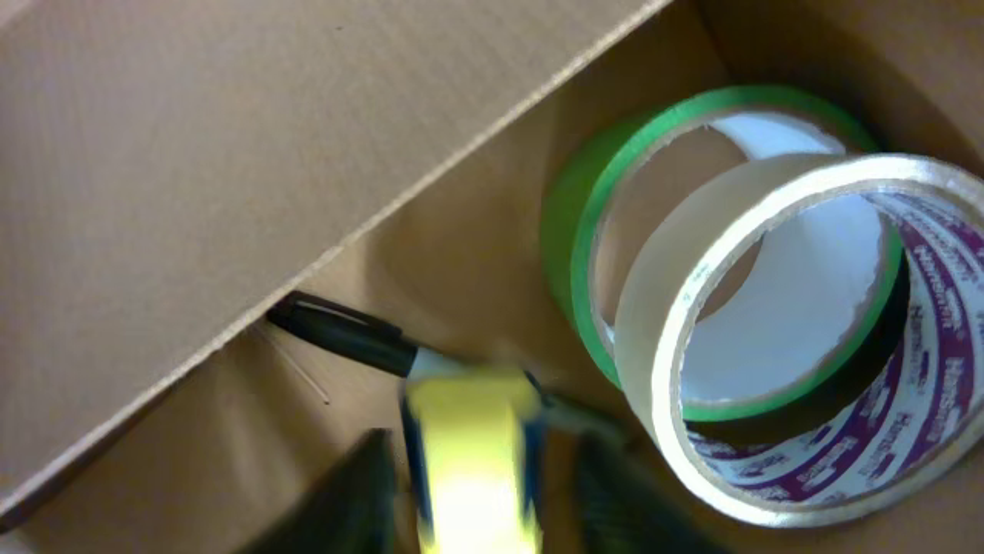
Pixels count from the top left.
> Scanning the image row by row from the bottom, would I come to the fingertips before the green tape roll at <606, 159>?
Yes
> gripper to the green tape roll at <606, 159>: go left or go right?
Right
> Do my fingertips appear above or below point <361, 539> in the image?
Above
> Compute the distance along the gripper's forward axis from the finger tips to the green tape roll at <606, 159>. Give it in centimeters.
~6 centimeters
